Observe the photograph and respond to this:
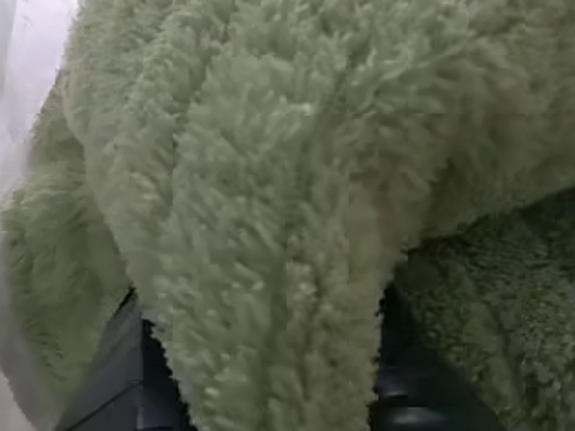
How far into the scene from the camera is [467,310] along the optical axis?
8.5 centimetres

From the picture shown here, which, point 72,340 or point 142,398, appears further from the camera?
point 72,340

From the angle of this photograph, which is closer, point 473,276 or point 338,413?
point 338,413

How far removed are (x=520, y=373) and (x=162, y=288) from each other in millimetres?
42

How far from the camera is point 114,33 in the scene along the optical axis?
7.6 centimetres

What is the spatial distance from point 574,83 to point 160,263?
3.9 cm

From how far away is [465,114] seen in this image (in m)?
0.06

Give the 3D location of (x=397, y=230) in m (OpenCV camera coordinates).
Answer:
(0.009, 0.001, 0.066)

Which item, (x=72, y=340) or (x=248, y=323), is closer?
(x=248, y=323)

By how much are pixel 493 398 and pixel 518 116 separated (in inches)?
1.25

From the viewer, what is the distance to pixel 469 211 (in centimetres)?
7.4

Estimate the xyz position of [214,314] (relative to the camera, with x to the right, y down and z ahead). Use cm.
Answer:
(-0.6, 0.8, 5.9)

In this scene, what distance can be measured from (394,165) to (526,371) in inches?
1.27

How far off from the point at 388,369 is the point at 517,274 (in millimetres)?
28

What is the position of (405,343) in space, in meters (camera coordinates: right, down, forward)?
(0.010, 0.012, 0.069)

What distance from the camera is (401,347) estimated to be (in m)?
0.07

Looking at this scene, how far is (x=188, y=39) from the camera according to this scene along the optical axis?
0.07 metres

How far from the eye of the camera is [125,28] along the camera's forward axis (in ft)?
0.24

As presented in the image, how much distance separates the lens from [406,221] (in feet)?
0.22

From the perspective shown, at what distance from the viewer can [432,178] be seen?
6.7 centimetres
